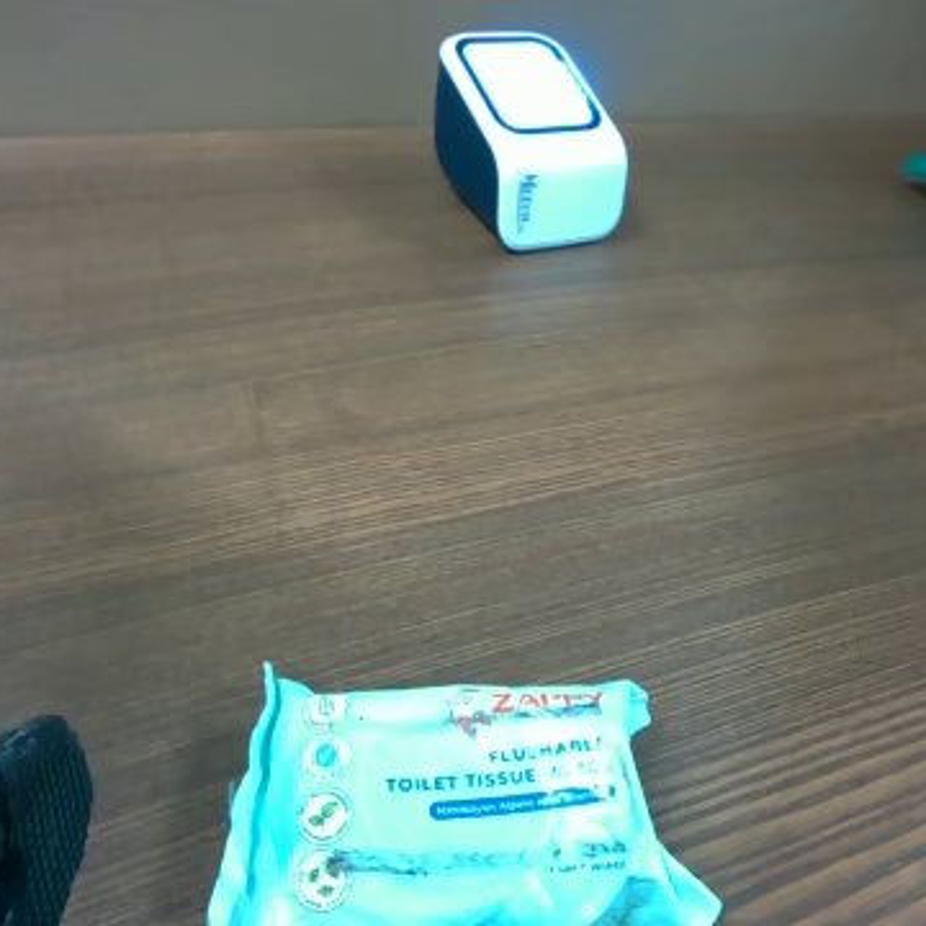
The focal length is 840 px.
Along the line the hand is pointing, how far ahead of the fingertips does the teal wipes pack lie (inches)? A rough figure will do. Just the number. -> 3
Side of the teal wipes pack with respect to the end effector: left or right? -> left
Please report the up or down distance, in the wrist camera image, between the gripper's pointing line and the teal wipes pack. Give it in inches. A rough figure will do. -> 4 down
